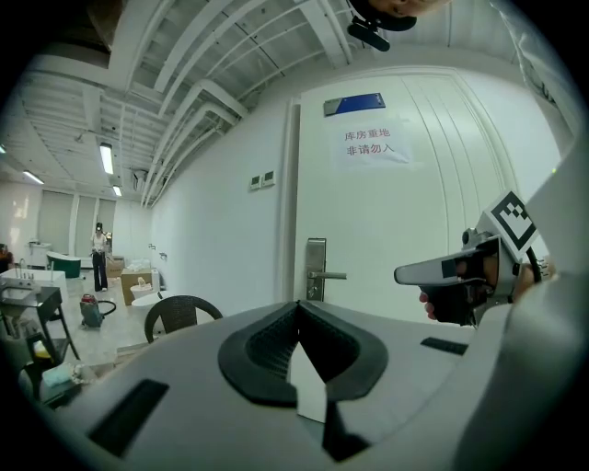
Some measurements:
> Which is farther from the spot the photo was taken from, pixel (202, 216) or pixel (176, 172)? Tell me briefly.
Pixel (176, 172) sits farther back.
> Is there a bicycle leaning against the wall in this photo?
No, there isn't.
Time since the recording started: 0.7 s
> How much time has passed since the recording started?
0.7 s
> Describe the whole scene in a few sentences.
A gripper with dark jaws is held in front of a pale door that has a metal lever handle and a white notice with red Chinese characters. A second gripper-like device with a black-and-white square marker is held at the right. To the left, a white room with exposed ceiling pipes holds a dark chair, cluttered furniture and a person standing in the distance.
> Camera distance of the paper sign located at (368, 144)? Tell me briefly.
The depth is 18.5 inches.
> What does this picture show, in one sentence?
It is a fisheye view from a gripper facing a pale door in a white-walled room, with another handheld device at the right and a person standing far off at the left.
